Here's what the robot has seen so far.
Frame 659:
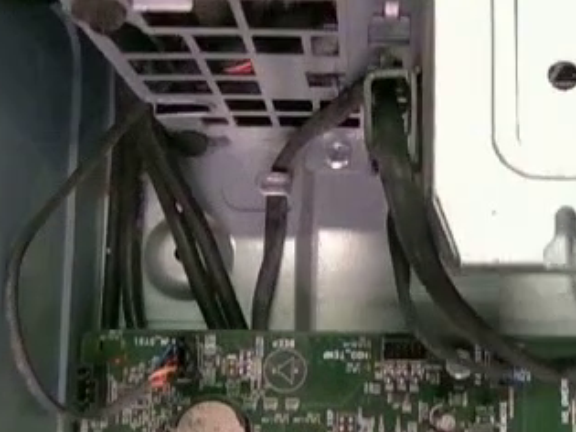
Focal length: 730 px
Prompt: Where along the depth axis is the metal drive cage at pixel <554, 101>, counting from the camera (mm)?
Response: 134 mm

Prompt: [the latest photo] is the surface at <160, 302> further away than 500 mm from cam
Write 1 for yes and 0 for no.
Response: 0

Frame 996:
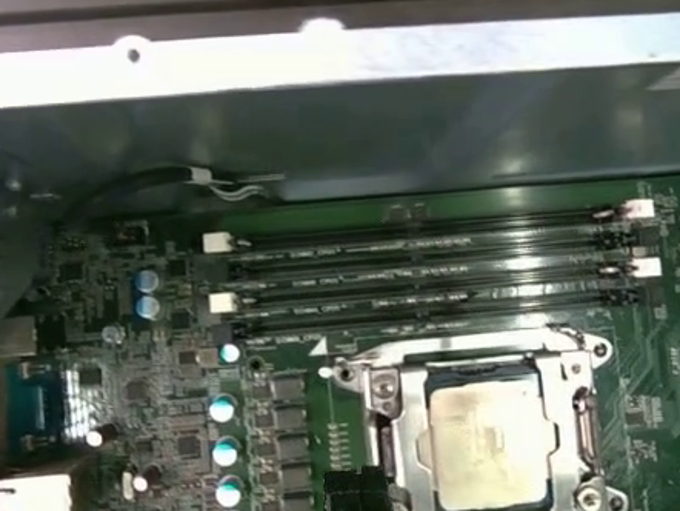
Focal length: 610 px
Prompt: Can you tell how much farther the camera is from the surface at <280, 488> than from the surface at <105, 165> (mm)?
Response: 59 mm

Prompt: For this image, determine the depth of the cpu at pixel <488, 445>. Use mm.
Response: 214 mm

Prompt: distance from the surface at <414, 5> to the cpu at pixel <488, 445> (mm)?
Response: 174 mm

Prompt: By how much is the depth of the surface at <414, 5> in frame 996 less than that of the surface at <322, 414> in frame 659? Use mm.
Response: 129 mm

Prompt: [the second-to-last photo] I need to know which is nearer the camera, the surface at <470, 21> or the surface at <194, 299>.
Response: the surface at <470, 21>

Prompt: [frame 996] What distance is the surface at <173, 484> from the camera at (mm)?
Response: 212 mm

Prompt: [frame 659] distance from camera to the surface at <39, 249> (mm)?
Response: 195 mm

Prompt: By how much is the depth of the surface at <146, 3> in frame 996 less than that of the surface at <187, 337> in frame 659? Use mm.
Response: 140 mm

